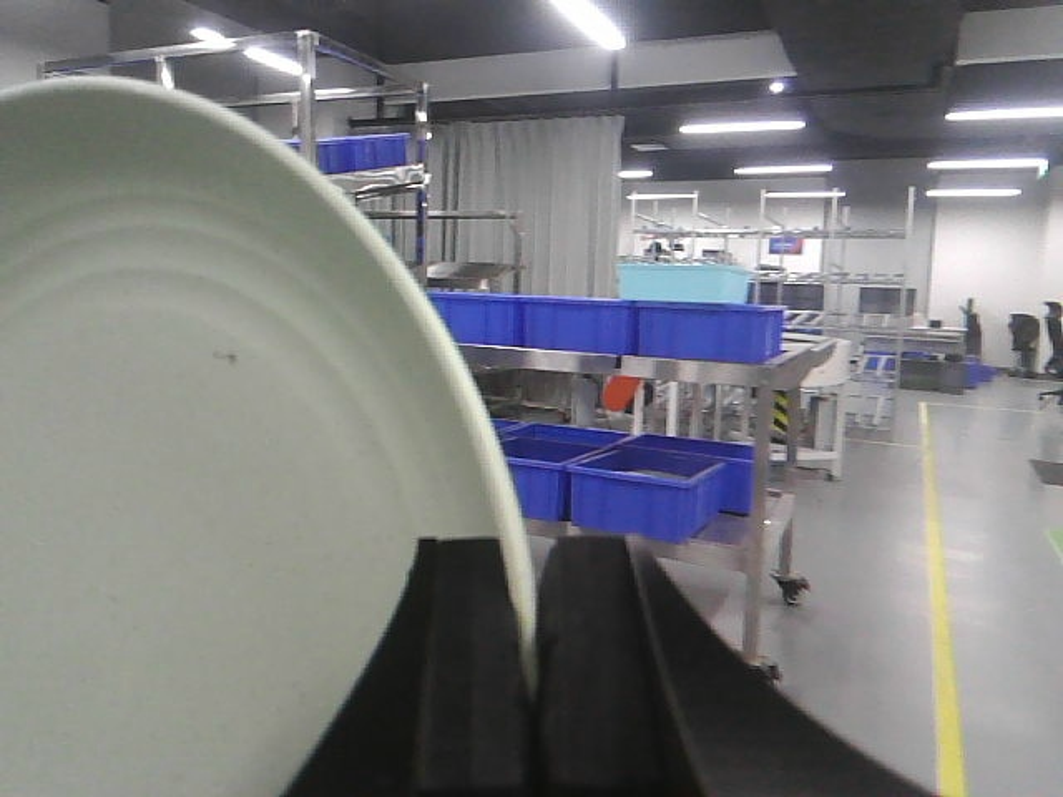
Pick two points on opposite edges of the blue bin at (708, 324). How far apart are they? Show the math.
Physical size ≈ 13.3 cm
Edges: (707, 359), (710, 304)
Size in pixels = √((710 - 707)² + (359 - 304)²) = 55 px
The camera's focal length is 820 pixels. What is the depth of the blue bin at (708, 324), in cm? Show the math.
Distance from the camera = focal length × physical size / size in pixels = 820 × 13.3 / 55 = 198.3 cm
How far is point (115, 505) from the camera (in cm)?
17.4
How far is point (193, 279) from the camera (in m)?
0.168
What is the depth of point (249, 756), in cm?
16.0
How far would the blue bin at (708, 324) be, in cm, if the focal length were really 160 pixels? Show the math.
Distance from the camera = focal length × physical size / size in pixels = 160 × 13.3 / 55 = 38.7 cm
